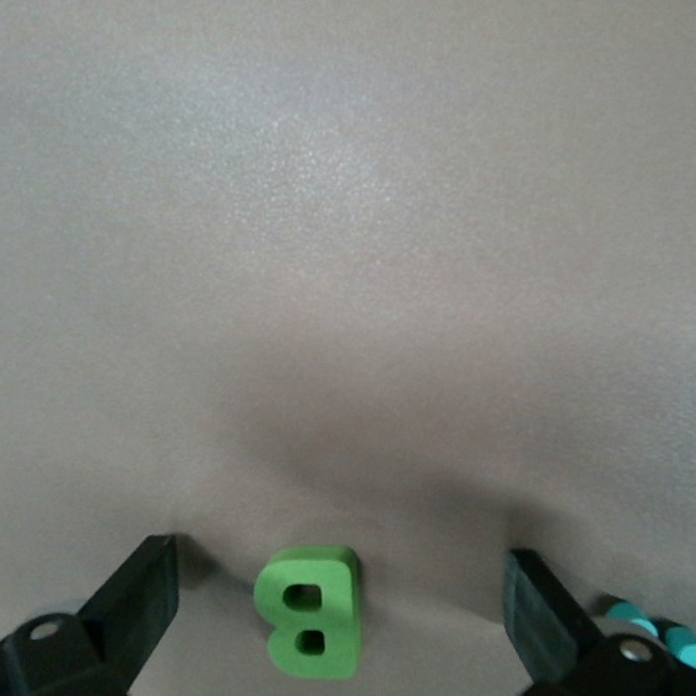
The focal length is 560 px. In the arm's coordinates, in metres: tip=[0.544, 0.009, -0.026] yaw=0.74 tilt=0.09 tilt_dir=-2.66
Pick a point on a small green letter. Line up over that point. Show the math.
Small green letter: pixel (308, 586)
Where the gripper would land: (343, 566)
Gap right in the image ≈ -0.006 m
Gap up in the image ≈ 0.004 m
Image right, in the arm's axes = (cos(yaw), sin(yaw)) = (cos(0.74), sin(0.74)) = (0.738, 0.674)
Image up, in the arm's axes = (-sin(yaw), cos(yaw)) = (-0.674, 0.738)
Move = gap right * image right + gap up * image up = -0.006 * (0.738, 0.674) + 0.004 * (-0.674, 0.738) = (-0.007, -0.001) m
Target = tip + move = (0.544, 0.009) + (-0.007, -0.001) = (0.537, 0.008) m
Length of the move = sqrt((-0.007)^2 + (-0.001)^2) = 0.007 m
Lined up before the move (within 0.02 m)? 0.007 < 0.02, so yes
